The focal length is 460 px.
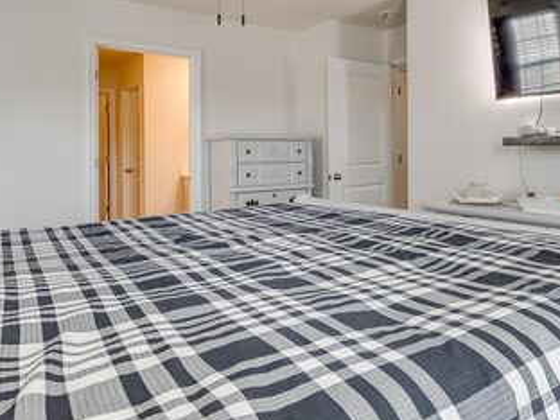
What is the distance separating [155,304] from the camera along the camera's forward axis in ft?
3.45

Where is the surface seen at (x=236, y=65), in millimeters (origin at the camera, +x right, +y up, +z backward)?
(-405, 1445, -4482)

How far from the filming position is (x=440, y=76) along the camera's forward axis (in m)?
3.22

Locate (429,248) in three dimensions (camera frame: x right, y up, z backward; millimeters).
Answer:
(475, -116, -1396)

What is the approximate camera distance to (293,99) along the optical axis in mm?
4776

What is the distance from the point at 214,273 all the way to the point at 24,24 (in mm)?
3291

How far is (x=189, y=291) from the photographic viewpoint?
1.13 meters

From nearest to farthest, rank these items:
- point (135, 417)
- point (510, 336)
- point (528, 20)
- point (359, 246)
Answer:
point (135, 417)
point (510, 336)
point (359, 246)
point (528, 20)

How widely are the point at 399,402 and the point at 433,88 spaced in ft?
10.1

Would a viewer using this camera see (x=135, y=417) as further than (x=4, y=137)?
No

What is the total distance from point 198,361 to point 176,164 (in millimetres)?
4657

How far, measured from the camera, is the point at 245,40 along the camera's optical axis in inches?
177

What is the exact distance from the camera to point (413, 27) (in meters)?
3.40

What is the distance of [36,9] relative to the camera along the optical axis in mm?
3610

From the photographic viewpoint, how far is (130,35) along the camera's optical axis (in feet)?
13.0

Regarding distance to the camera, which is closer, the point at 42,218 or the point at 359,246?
the point at 359,246

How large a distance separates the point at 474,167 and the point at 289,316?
8.53ft

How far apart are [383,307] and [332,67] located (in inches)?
139

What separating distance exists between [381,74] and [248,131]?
1468mm

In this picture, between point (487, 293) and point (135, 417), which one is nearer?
point (135, 417)

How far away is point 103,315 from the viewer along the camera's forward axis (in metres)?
0.99

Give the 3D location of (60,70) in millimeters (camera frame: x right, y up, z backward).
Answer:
(-1669, 1106, -3725)

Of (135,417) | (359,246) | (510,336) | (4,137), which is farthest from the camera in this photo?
(4,137)
